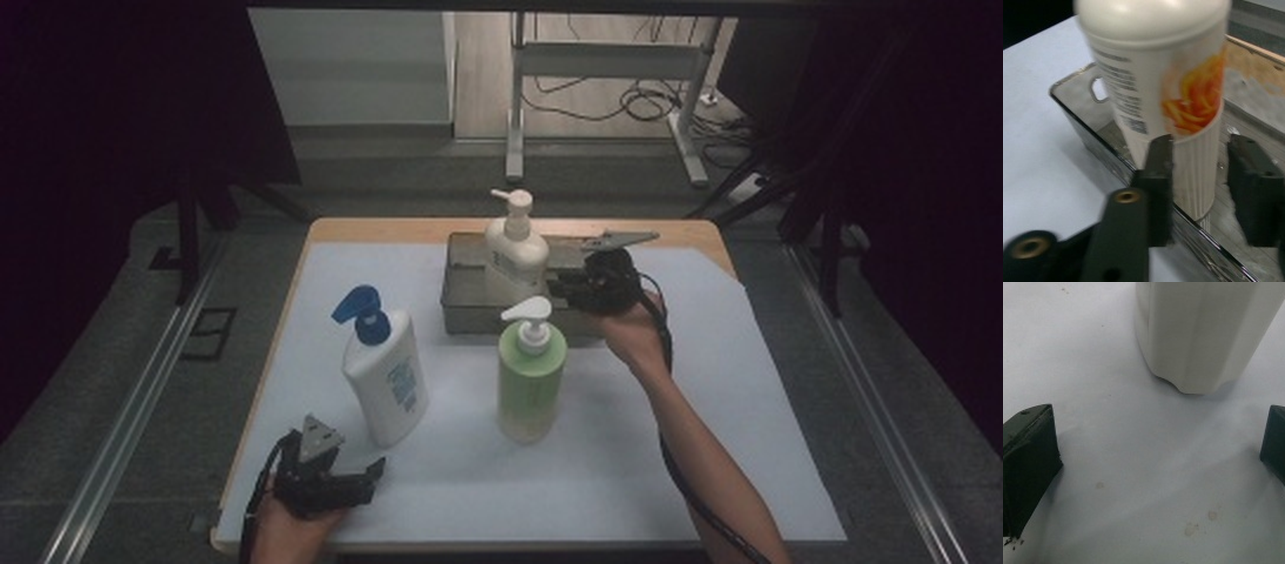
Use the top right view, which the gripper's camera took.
> Which has more distance from the camera: pixel (1182, 214) or pixel (1267, 270)?
pixel (1267, 270)
> Can you tell how far pixel (1077, 76) is from the camera? A rough figure will do. Say it as you would aloud.
twenty-four centimetres
> Which one is closer to the lens, pixel (1031, 148) or pixel (1212, 230), in this image?
pixel (1212, 230)
> how far is pixel (1212, 230) from pixel (1077, 76) in real life
A rough figure will do. Say it as you would aloud.
eighteen centimetres
> Give me the range from the camera to pixel (1055, 188). A rough figure will do. Say it as you would aloud.
twenty-six centimetres
